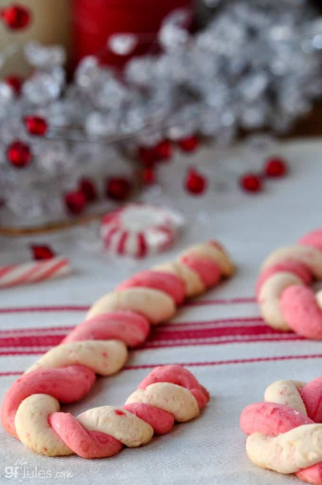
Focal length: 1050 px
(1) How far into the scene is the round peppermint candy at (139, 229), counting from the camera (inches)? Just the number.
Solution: 13.2
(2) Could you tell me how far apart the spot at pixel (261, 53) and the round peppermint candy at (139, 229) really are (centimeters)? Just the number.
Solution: 9.3
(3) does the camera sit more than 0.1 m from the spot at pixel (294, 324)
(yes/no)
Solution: Yes.
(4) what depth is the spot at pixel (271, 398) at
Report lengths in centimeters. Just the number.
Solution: 24.5
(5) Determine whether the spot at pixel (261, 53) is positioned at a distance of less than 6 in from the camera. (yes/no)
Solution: No.
